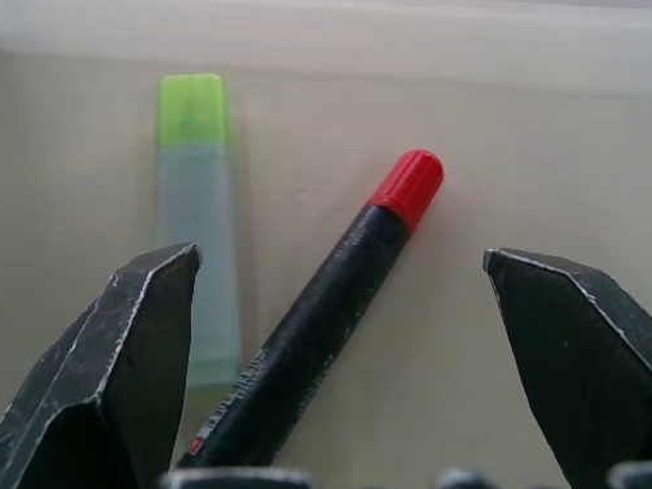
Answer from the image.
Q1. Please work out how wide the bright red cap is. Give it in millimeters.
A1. 15

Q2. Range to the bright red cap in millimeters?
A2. 158

